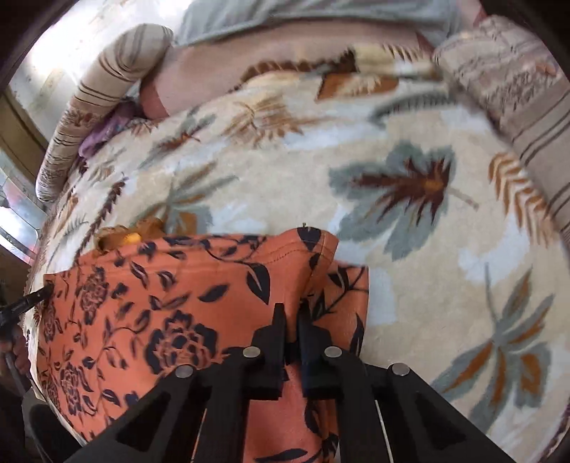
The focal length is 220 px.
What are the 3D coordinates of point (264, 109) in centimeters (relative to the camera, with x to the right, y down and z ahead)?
(-3.6, -21.4, 28.2)

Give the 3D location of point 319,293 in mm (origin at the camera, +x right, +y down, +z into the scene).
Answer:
(19, 26, 131)

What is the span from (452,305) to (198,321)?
17.2 cm

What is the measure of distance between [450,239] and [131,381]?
0.871ft

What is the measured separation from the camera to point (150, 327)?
13.2cm

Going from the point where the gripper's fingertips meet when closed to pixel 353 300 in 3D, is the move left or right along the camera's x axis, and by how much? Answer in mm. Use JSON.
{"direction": "right", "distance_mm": 38}

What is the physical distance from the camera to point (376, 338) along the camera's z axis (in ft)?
0.392

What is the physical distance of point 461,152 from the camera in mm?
169

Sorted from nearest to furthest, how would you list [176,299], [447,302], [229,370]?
[229,370] < [447,302] < [176,299]

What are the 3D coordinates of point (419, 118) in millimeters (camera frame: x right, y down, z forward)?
(165, -166, 202)

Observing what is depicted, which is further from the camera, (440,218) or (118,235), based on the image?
(118,235)

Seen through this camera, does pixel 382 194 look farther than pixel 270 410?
Yes

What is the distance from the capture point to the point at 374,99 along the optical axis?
25.2 cm

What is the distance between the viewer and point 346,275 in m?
0.135

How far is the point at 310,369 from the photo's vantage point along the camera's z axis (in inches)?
2.81

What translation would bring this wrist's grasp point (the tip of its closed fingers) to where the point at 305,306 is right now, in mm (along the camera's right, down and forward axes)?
(8, -6, -15)

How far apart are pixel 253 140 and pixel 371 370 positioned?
26.2cm

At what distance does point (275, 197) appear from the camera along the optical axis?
0.639 ft

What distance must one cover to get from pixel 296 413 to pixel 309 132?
264 millimetres

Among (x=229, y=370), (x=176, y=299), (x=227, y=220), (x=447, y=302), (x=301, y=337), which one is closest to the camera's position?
(x=229, y=370)

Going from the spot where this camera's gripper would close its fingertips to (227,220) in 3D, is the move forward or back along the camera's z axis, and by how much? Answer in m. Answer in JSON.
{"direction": "forward", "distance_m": 0.066}

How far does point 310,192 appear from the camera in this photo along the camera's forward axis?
0.618 ft

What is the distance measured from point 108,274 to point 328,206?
0.744 feet

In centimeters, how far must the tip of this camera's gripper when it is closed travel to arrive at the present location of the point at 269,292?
1.7

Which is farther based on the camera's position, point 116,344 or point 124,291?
point 124,291

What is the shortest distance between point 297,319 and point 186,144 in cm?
31.5

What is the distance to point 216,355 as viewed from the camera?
11.7 centimetres
